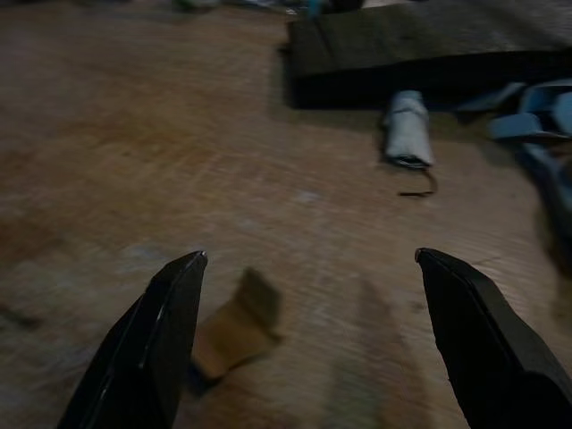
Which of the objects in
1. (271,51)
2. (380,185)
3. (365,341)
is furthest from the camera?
(271,51)

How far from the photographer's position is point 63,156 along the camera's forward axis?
195 mm

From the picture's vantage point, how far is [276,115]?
0.788ft

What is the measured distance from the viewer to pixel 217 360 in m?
0.12

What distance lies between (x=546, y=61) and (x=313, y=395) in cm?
23.5

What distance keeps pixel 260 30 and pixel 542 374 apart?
36.2cm

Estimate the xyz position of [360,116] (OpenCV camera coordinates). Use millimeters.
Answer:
(49, -61, 243)

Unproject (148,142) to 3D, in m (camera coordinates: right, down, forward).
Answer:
(-0.080, -0.038, 0.210)

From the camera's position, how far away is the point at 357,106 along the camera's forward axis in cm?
24.6

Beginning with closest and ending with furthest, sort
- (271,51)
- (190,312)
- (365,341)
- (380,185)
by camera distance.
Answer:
(190,312), (365,341), (380,185), (271,51)

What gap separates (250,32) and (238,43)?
0.03m

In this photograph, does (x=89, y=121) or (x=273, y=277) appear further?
(x=89, y=121)

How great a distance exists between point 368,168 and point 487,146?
8.2cm

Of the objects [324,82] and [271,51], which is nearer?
[324,82]

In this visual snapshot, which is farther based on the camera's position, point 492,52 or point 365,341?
point 492,52

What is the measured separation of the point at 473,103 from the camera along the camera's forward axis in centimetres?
24.3

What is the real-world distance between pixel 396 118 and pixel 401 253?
97 millimetres

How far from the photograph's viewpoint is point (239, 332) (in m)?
0.13

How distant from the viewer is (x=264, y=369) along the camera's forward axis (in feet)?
0.39

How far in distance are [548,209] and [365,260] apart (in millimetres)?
106

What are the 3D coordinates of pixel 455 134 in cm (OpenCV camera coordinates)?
(10.6, -4.7, 23.1)

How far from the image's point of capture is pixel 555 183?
195 mm

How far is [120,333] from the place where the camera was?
0.07 m
